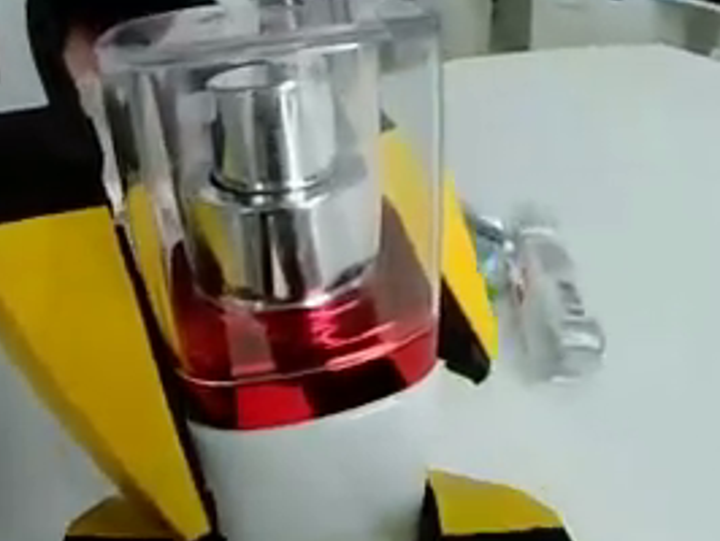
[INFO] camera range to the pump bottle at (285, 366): 7 cm
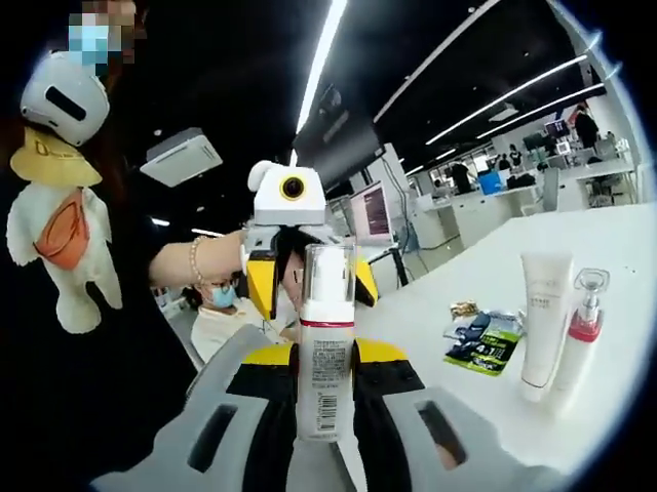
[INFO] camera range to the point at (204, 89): 160 cm
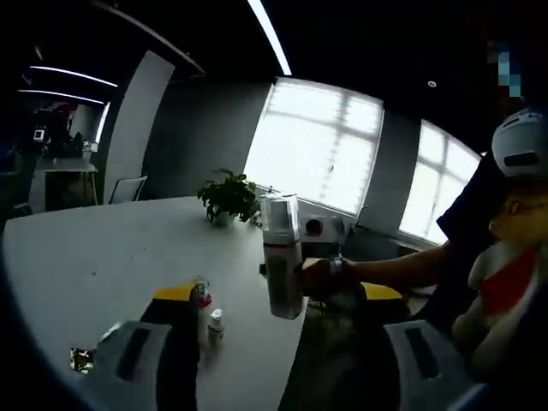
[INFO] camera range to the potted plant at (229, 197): 101 cm
